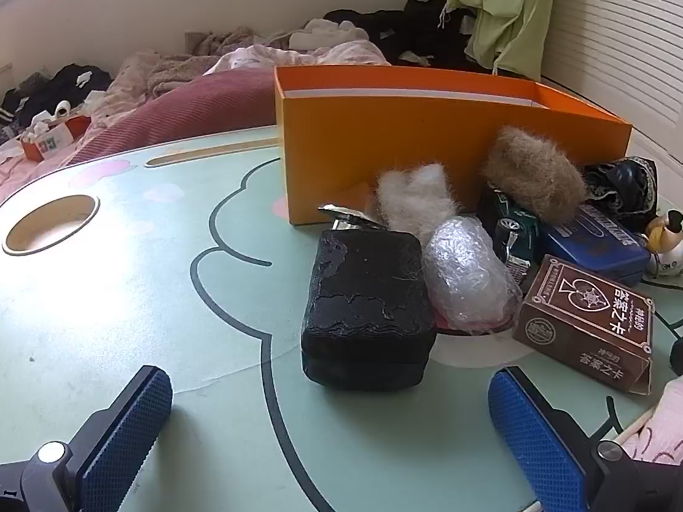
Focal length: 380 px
> Horizontal direction for moving the brown card box at (585, 324) to the black pouch at (366, 309)? (left/right)
Format: JSON
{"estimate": "left"}
> Is the black pouch at (366, 309) farther from the camera than the open orange box at (391, 152)? Answer farther if so, closer if not. Format: JSON
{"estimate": "closer"}
> left or right: which way does the brown card box at (585, 324) go to reach the open orange box at (391, 152)? Format: JSON
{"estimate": "left"}
> depth check: moving the open orange box at (391, 152) to the brown card box at (585, 324), does it go closer to the camera or farther from it? Format: JSON
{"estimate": "closer"}
> In this photo, which way must the brown card box at (585, 324) travel vertically to reach the open orange box at (391, 152): up or down? Format: JSON
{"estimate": "up"}
> Is the black pouch at (366, 309) less wide than 0.02 meters? Format: JSON
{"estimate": false}
> Starting from the black pouch at (366, 309), which way in the image do you go to reach the open orange box at (391, 152): up or down? Format: JSON
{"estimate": "up"}
